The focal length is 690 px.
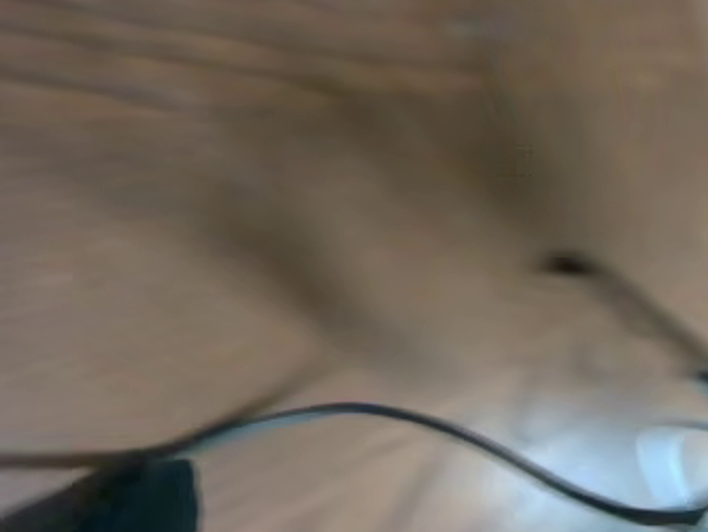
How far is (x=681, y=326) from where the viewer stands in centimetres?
62.6

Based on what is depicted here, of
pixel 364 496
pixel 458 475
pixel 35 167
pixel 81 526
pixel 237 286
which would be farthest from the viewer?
pixel 458 475

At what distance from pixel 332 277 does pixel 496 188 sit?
154 mm

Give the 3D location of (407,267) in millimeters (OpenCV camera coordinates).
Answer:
(29, 0, 372)

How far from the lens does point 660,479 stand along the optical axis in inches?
21.66

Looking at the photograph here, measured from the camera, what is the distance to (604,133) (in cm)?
56.2

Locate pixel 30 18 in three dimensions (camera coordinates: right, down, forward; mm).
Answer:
(-109, -86, 258)

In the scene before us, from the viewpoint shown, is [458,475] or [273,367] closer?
[273,367]

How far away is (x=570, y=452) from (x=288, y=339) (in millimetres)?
248

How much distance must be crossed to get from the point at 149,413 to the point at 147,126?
0.354ft

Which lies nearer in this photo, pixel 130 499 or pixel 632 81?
pixel 130 499

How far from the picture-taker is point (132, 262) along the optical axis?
10.71 inches

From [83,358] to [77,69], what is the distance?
0.338 ft

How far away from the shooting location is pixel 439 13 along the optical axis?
420 mm

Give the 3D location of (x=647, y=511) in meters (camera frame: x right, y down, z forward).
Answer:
(0.234, 0.198, 0.528)

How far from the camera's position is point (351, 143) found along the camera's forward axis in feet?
1.163

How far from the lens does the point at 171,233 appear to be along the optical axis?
0.283m

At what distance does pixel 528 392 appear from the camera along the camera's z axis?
0.435 metres

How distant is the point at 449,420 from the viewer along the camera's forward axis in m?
0.380

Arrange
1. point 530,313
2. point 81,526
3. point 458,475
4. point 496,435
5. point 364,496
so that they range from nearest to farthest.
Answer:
point 81,526
point 364,496
point 458,475
point 496,435
point 530,313

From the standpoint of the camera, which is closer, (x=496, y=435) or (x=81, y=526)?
(x=81, y=526)

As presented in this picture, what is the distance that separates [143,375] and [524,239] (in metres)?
0.269

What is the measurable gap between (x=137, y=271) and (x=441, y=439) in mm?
185
